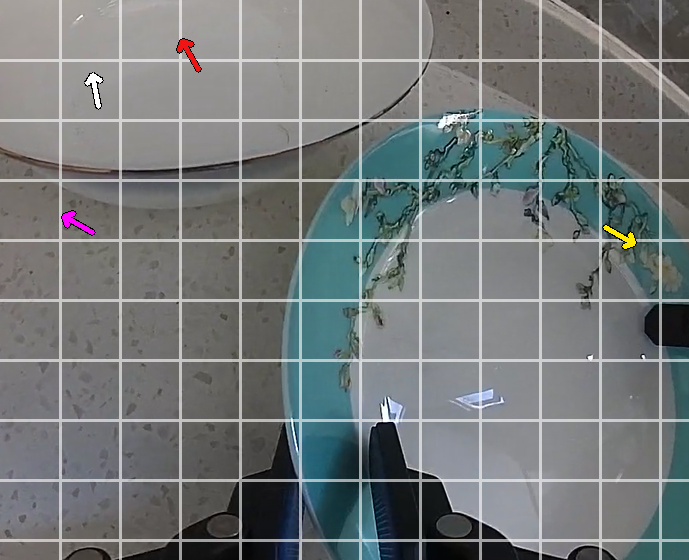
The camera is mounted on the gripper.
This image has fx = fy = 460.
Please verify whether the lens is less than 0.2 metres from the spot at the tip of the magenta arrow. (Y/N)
Y

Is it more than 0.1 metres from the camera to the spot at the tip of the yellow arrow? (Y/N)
Y

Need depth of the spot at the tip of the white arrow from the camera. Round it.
~0.14 metres

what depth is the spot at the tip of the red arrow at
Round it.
~0.16 metres

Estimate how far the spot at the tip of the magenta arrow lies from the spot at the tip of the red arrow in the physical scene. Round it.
~0.09 metres

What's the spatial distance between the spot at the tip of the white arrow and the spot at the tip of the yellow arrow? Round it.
~0.24 metres

